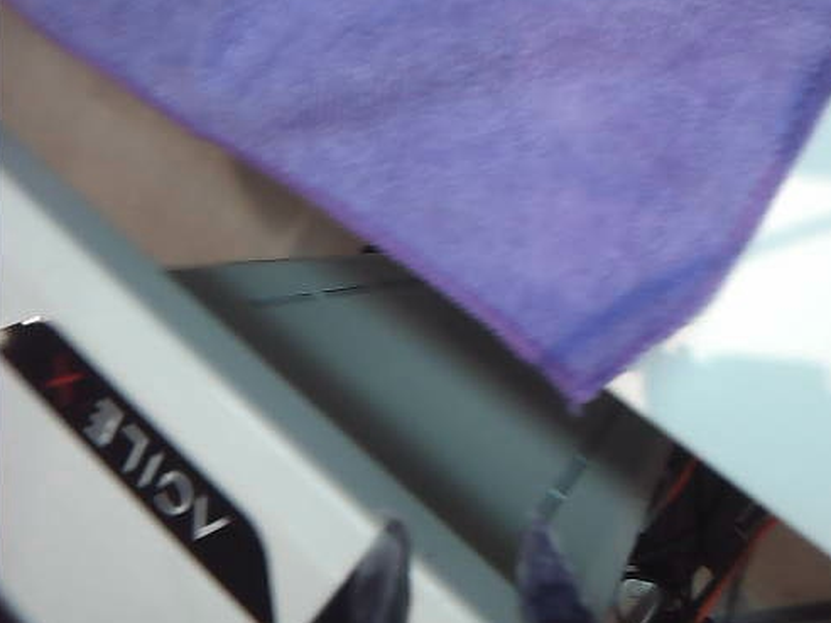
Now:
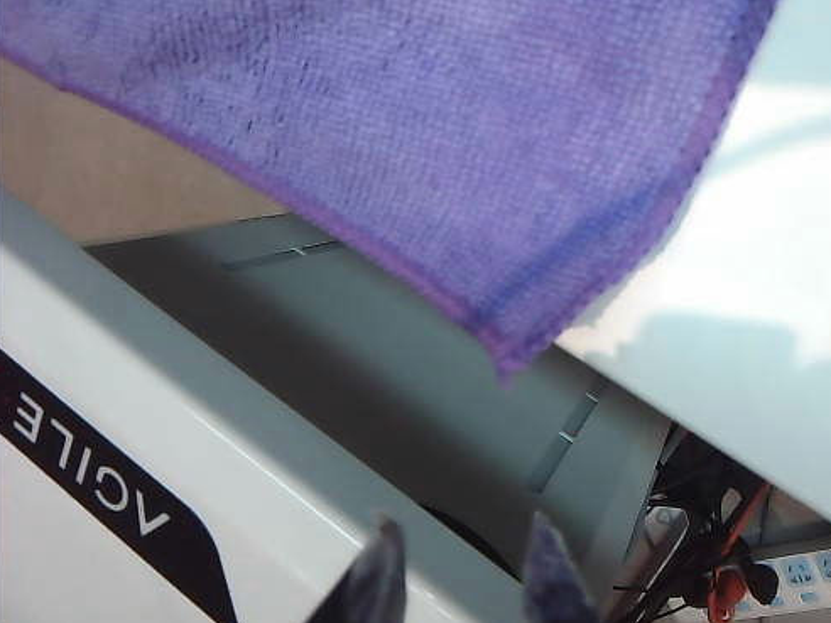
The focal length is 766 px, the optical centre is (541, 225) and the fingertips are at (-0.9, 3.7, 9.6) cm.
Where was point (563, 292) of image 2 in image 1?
[622, 341]
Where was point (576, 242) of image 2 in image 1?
[634, 301]
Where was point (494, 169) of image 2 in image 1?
[569, 237]
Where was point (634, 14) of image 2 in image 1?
[700, 125]
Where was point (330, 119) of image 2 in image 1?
[436, 183]
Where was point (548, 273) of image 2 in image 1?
[609, 325]
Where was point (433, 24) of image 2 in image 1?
[535, 116]
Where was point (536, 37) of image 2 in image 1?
[618, 135]
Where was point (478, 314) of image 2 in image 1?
[548, 355]
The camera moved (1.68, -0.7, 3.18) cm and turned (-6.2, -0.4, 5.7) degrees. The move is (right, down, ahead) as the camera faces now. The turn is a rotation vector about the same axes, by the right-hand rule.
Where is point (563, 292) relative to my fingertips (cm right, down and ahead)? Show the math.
Match in image 1: (622, 341)
Lens distortion: small
Without the rotation = (622, 341) rotated by (6.2, 0.4, -5.7) degrees = (634, 249)
Shift in x = 634 − 563 = 71 px
Pixels from centre = 634 − 541 = 93 px
Depth = (focal length × move right − pixels from centre × move ahead) ÷ shift = (766 × 1.68 − 93 × 3.18) ÷ 71 = (1286.88 − 295.74) ÷ 71 = 991.14 ÷ 71 = 14.0 cm
Right of the camera = (x − centre x) × depth ÷ focal length = (563 − 541) × 14.0 ÷ 766 = 0.4 cm
Down from the camera = (y − centre y) × depth ÷ focal length = (292 − 225) × 14.0 ÷ 766 = 1.2 cm
Offset = (right, down, depth) − fingertips = (0.4, 1.2, 14.0) − (-0.9, 3.7, 9.6) = (1.3, -2.5, 4.4) cm
Would closing now pinch that exact spot? no
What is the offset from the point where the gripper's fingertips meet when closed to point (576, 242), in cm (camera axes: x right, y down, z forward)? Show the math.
Match in image 1: (634, 301)
Lens distortion: small
Without the rotation = (634, 301) rotated by (6.2, 0.4, -5.7) degrees = (642, 208)
Shift in x = 642 − 576 = 66 px
Pixels from centre = 642 − 541 = 101 px
Depth = (focal length × move right − pixels from centre × move ahead) ÷ shift = (766 × 1.68 − 101 × 3.18) ÷ 66 = (1286.88 − 321.18) ÷ 66 = 965.7 ÷ 66 = 14.6 cm
Right of the camera = (x − centre x) × depth ÷ focal length = (576 − 541) × 14.6 ÷ 766 = 0.7 cm
Down from the camera = (y − centre y) × depth ÷ focal length = (242 − 225) × 14.6 ÷ 766 = 0.3 cm
Offset = (right, down, depth) − fingertips = (0.7, 0.3, 14.6) − (-0.9, 3.7, 9.6) = (1.6, -3.4, 5.0) cm
Would closing now pinch that exact spot? no
